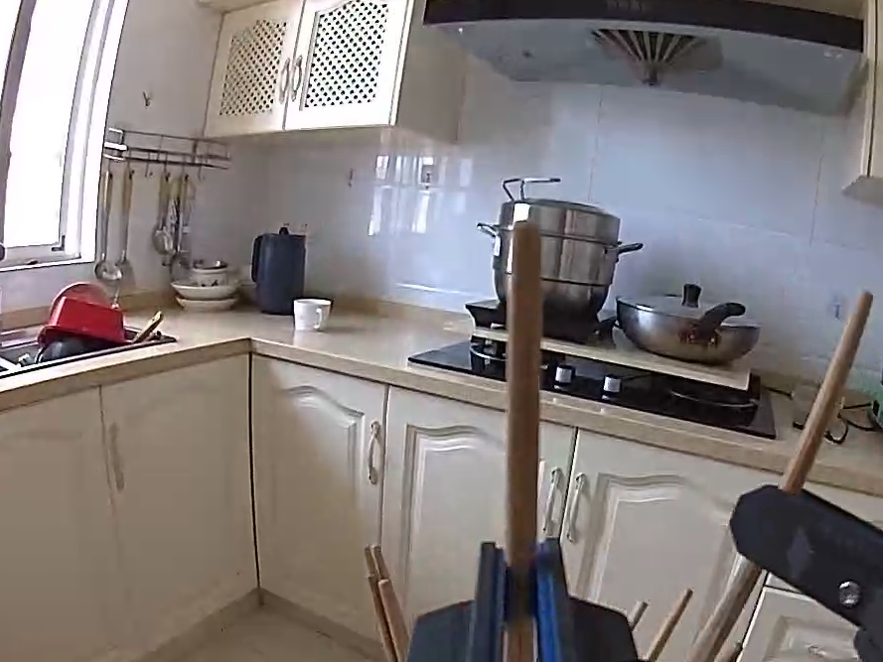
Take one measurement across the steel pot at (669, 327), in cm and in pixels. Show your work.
Actual size ≈ 30.7 cm
Edges: (618, 310), (758, 334)
Apparent size = √((758 - 618)² + (334 - 310)²) = 142 px
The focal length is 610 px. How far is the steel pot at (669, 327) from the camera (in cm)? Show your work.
Depth = focal length × actual size / apparent size = 610 × 30.7 / 142 = 131.9 cm
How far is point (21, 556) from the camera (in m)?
0.89
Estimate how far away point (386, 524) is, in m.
1.34
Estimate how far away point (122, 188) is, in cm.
141.9
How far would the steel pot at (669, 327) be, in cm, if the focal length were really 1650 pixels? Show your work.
Depth = focal length × actual size / apparent size = 1650 × 30.7 / 142 = 356.7 cm
